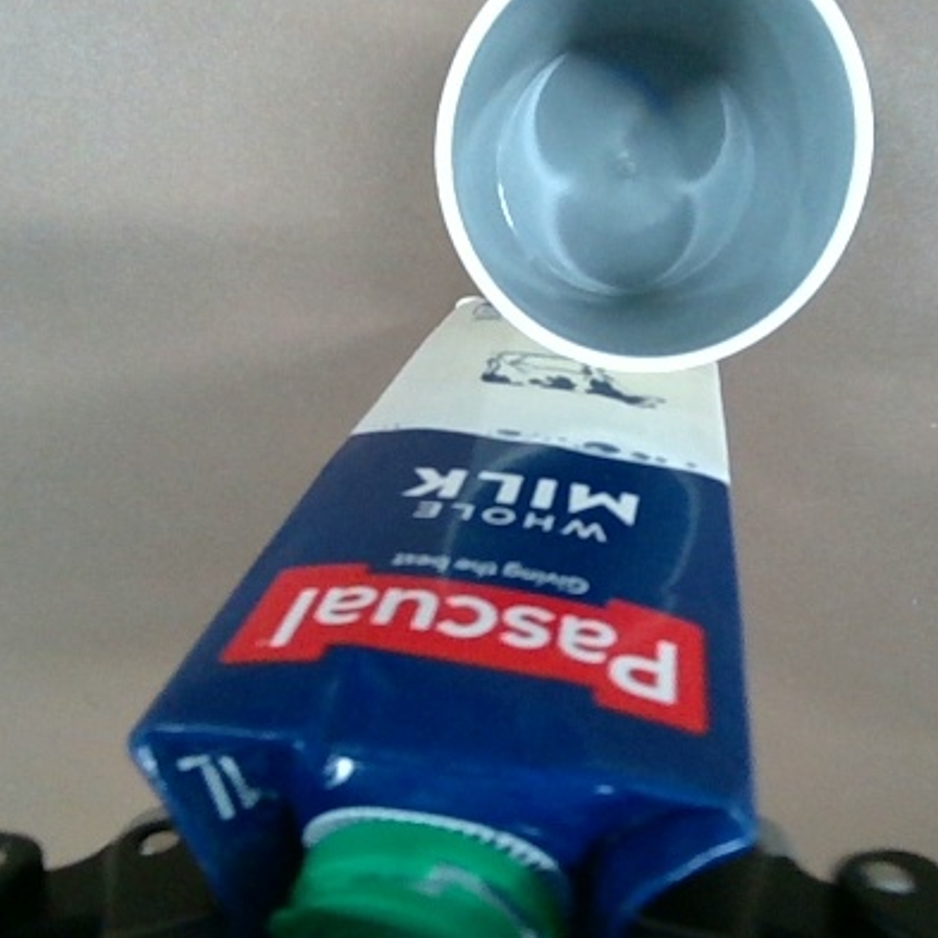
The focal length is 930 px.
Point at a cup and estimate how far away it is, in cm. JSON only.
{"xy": [655, 134], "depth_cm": 25.8}
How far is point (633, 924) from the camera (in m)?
0.09
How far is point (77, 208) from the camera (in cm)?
27.4
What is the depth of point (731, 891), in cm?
9.9
